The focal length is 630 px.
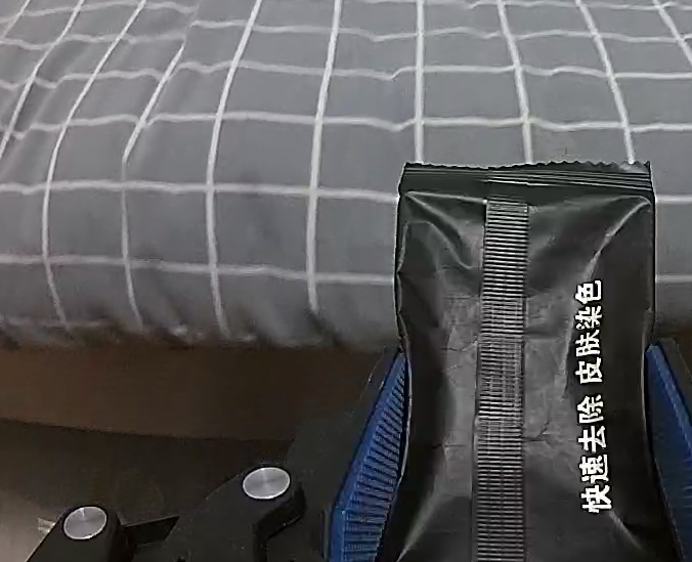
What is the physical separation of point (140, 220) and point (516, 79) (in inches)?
7.71

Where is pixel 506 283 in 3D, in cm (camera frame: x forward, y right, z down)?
(12.4, 3.2, 0.1)

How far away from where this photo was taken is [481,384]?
11.5 cm

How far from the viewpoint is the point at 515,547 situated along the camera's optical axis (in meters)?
0.096

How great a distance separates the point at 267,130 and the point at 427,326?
192 mm

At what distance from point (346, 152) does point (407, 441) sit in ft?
0.632

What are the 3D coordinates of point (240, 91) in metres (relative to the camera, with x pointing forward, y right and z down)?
(0.303, -0.056, -0.091)

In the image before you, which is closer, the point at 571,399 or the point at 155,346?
the point at 571,399

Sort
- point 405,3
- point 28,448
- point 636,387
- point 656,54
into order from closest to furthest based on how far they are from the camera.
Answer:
1. point 636,387
2. point 656,54
3. point 405,3
4. point 28,448

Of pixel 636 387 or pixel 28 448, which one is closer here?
pixel 636 387

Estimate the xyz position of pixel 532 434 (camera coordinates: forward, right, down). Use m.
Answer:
(0.107, 0.032, 0.028)

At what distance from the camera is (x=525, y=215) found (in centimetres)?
12.9

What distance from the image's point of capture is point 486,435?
109 millimetres

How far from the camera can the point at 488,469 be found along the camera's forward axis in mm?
106

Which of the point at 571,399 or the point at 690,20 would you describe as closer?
the point at 571,399

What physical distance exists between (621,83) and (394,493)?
0.258 meters

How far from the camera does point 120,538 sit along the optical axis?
0.077 metres

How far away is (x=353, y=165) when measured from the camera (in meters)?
0.281

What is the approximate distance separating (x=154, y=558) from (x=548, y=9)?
1.148 feet

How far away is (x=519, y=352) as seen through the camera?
0.382ft

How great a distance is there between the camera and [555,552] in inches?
3.69

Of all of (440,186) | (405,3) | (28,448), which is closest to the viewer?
(440,186)

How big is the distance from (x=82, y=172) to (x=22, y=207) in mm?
42
